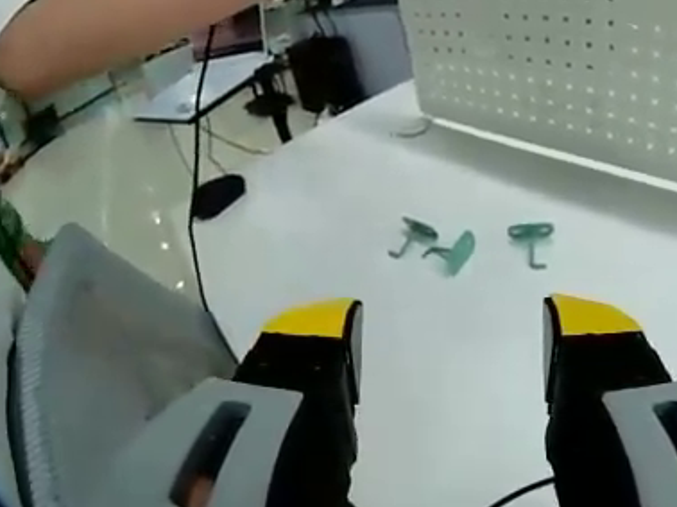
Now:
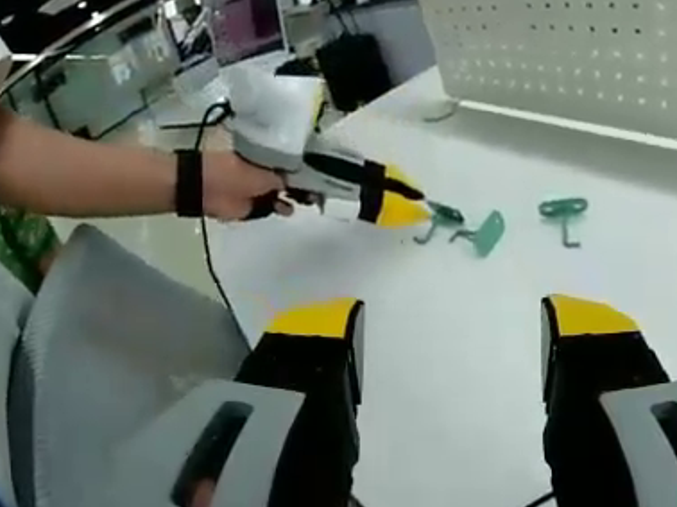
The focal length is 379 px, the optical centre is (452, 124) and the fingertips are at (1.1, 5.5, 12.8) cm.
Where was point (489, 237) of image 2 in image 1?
[461, 255]
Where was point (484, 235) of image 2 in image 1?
[456, 253]
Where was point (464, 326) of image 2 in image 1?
[439, 338]
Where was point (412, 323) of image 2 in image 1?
[390, 333]
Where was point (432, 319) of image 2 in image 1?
[409, 330]
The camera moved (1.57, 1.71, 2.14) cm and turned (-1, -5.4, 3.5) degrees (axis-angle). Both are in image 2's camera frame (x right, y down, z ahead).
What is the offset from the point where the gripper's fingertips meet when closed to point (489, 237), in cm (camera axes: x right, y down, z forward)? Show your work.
In image 1: (461, 255)
Lens distortion: too large to triangulate
Estimated depth ~ 31.3 cm
Right of the camera ~ 3.2 cm
Down from the camera ~ 9.7 cm
Offset = (right, down, depth) - fingertips = (3.2, 9.7, 31.3) - (1.1, 5.5, 12.8) = (2.1, 4.2, 18.5) cm
Between the fingers? no
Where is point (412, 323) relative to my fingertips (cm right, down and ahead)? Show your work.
In image 1: (390, 333)
Lens distortion: too large to triangulate
Estimated depth ~ 26.2 cm
Right of the camera ~ -3.1 cm
Down from the camera ~ 15.3 cm
Offset = (right, down, depth) - fingertips = (-3.1, 15.3, 26.2) - (1.1, 5.5, 12.8) = (-4.2, 9.8, 13.4) cm
Between the fingers? no
